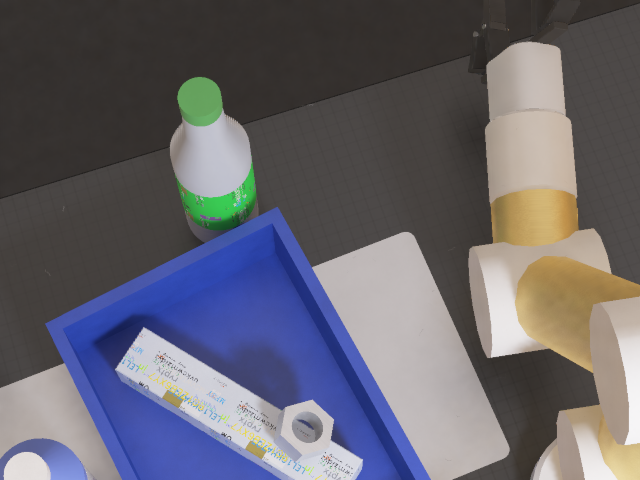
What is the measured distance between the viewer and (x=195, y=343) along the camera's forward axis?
1.219m

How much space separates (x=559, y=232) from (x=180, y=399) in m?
0.317

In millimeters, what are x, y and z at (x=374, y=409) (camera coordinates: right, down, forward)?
(41, 127, 1136)

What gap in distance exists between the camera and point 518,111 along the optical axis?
1.118 m

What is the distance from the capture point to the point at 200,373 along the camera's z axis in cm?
116.9

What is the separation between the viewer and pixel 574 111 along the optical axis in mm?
1286

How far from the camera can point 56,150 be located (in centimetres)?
196.0

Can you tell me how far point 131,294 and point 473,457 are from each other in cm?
29.7

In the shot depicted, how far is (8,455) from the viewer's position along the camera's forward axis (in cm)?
108.1

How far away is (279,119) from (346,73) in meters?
0.757

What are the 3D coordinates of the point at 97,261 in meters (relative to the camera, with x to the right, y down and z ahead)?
(-0.183, 0.018, 1.245)

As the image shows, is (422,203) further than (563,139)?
Yes

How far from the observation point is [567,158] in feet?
3.656

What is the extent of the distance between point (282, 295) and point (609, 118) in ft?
1.044

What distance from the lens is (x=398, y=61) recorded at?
2.049m

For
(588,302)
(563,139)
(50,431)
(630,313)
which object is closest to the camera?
(630,313)

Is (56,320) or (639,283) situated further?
(639,283)
